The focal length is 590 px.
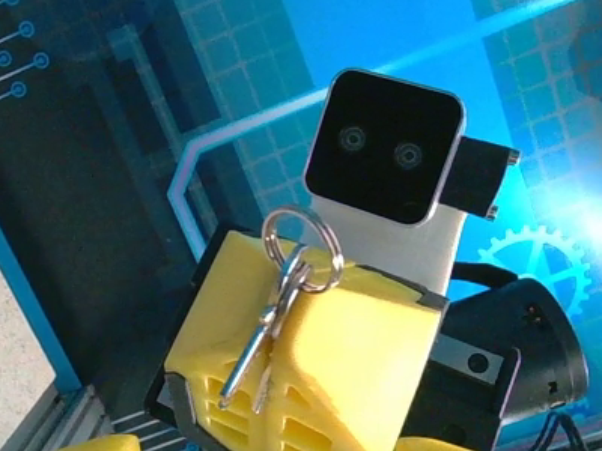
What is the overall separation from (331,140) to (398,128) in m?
0.020

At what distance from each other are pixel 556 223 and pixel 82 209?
570mm

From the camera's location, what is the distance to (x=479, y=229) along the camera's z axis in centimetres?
72.1

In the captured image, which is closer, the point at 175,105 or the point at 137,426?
the point at 175,105

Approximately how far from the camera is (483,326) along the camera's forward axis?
0.242 metres

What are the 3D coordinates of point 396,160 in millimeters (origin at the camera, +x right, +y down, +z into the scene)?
(29, -20, 182)

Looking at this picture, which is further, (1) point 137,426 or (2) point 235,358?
(1) point 137,426

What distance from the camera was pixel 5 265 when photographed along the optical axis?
66.1 centimetres

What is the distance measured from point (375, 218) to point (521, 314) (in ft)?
0.321

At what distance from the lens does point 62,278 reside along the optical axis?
70.5 cm

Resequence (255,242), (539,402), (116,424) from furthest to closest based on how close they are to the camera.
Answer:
1. (116,424)
2. (539,402)
3. (255,242)

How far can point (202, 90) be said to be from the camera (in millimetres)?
671

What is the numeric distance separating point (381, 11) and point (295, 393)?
62.6cm

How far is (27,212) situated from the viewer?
68.8 cm

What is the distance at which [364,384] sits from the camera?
10.5 centimetres

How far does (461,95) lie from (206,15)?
0.301 meters

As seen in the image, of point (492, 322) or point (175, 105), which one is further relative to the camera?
point (175, 105)

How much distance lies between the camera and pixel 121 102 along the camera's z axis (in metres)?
0.669

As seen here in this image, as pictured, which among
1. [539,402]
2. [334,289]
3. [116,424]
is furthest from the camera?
[116,424]

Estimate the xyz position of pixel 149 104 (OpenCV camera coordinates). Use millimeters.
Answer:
(-175, -139, 671)

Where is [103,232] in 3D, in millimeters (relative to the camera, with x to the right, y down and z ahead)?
(-241, 8, 697)

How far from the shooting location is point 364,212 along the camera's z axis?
185 mm

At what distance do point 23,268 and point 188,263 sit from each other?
20.7 cm
